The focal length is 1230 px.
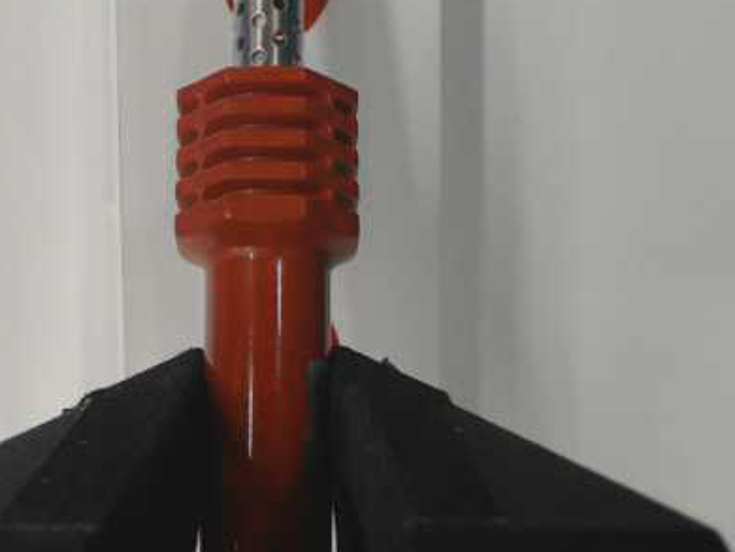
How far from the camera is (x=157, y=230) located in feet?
0.67

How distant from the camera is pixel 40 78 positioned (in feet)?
0.71

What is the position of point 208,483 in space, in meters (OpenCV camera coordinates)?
(-0.019, 0.025, 0.147)

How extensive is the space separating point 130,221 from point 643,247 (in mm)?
103

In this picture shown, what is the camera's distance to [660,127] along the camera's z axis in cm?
24.7

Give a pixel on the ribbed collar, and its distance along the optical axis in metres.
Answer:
(266, 161), 0.153 metres

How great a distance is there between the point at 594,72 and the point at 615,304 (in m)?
0.04

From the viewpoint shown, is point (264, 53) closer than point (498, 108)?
Yes

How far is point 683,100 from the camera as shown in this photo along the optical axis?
0.25 m

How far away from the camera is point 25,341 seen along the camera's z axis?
218mm

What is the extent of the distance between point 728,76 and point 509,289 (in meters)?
0.06

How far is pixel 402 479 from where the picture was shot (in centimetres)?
9.4

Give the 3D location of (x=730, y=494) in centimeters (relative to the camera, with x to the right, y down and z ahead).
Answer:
(7.3, 4.4, 25.3)

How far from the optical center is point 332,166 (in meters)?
0.15

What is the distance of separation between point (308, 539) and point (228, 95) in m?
0.06

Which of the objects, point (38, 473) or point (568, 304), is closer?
point (38, 473)

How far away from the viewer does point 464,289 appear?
0.24 metres

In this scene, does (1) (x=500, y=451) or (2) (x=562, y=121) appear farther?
(2) (x=562, y=121)
